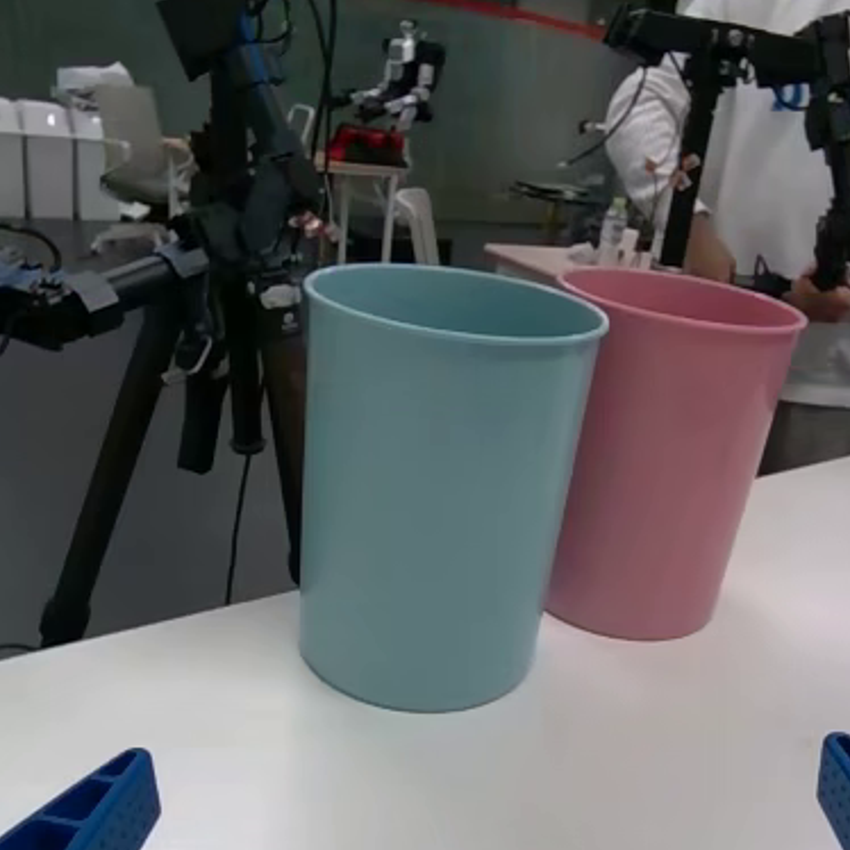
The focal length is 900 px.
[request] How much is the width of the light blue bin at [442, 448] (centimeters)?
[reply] About 13 cm
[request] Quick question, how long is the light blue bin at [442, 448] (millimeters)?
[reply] About 246 mm
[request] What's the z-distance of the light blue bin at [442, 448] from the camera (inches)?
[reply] About 16 in
